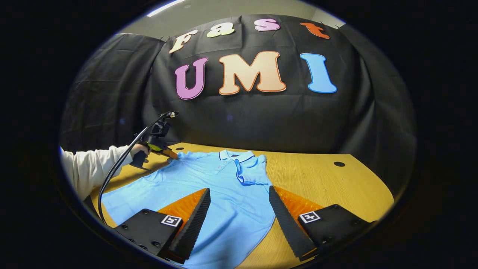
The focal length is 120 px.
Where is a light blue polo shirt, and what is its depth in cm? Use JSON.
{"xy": [239, 217], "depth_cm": 19.3}
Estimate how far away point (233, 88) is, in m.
0.593
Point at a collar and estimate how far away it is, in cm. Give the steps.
Position in the image: (246, 155)
Endpoints: (218, 155), (252, 156)
Apparent span = √((252 - 218)² + (156 - 155)²) = 34 px
Actual span ≈ 14.9 cm
Distance from the camera = focal length × actual span / apparent span = 120 × 14.9 / 34 = 52.6 cm
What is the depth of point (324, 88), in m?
0.462
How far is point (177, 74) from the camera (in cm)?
63.9
